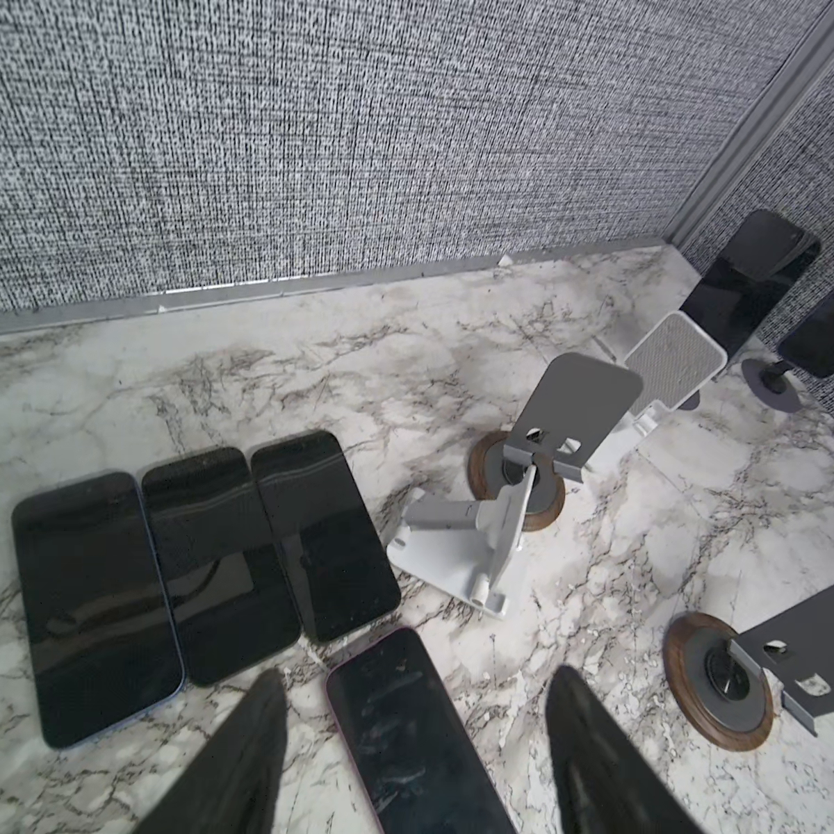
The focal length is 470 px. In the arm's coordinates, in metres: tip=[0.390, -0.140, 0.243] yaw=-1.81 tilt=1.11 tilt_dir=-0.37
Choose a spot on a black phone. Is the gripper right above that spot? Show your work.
Black phone: pixel (341, 577)
Going straight down, the gripper lands at: (307, 758)
Offset right in the image ≈ 0.011 m
Offset up in the image ≈ 0.101 m
Image right, in the arm's axes = (cos(yaw), sin(yaw)) = (cos(-1.81), sin(-1.81)) = (-0.237, -0.972)
Image up, in the arm's axes = (-sin(yaw), cos(yaw)) = (0.972, -0.237)
Move = offset right · image right + offset up · image up = 0.011 · (-0.237, -0.972) + 0.101 · (0.972, -0.237) = (0.096, -0.035) m
Goal = tip + move = (0.390, -0.140) + (0.096, -0.035) = (0.486, -0.175) m
Distance to move = √(0.096² + (-0.035)²) = 0.102 m
Lined up (within 0.02 m)? 0.102 ≥ 0.02, so no
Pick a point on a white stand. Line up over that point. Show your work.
White stand: pixel (452, 525)
Going straight down, the gripper lands at: (307, 758)
Offset right in the image ≈ 0.081 m
Offset up in the image ≈ 0.125 m
Image right, in the arm's axes = (cos(yaw), sin(yaw)) = (cos(-1.81), sin(-1.81)) = (-0.237, -0.972)
Image up, in the arm's axes = (-sin(yaw), cos(yaw)) = (0.972, -0.237)
Move = offset right · image right + offset up · image up = 0.081 · (-0.237, -0.972) + 0.125 · (0.972, -0.237) = (0.102, -0.108) m
Goal = tip + move = (0.390, -0.140) + (0.102, -0.108) = (0.492, -0.248) m
Distance to move = √(0.102² + (-0.108)²) = 0.149 m
Lined up before moving (within 0.02 m)? 0.149 ≥ 0.02, so no
